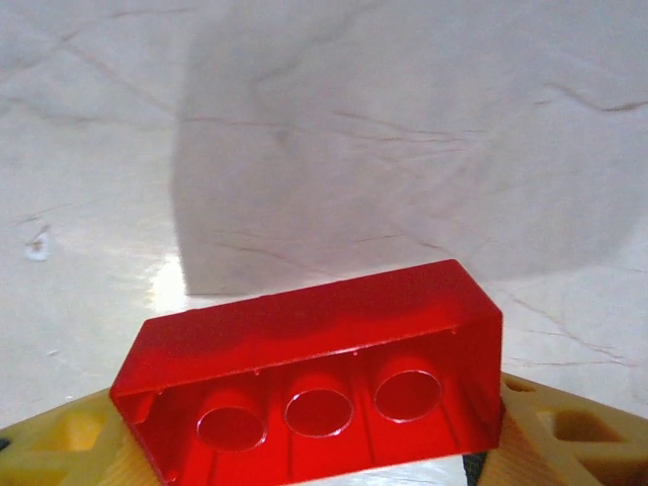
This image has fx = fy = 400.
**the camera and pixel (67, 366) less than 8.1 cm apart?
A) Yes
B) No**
B

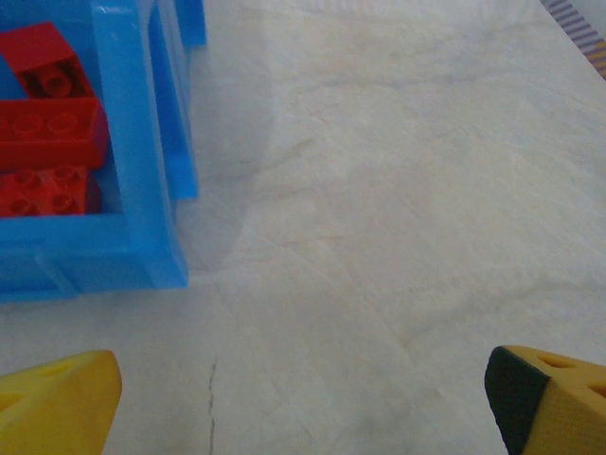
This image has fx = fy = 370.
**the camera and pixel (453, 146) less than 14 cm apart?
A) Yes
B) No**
B

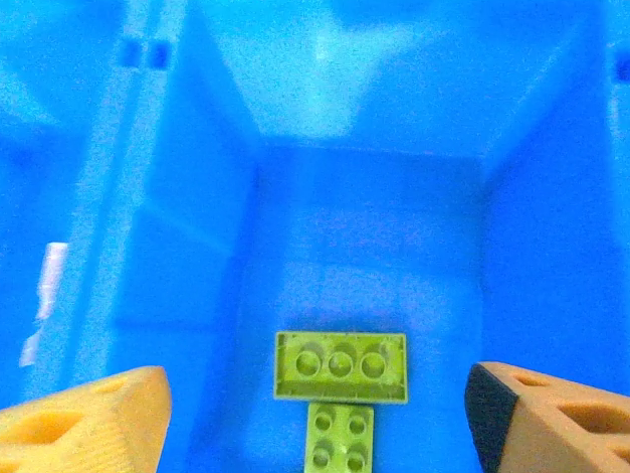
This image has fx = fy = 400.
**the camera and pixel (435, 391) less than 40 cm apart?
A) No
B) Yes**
B

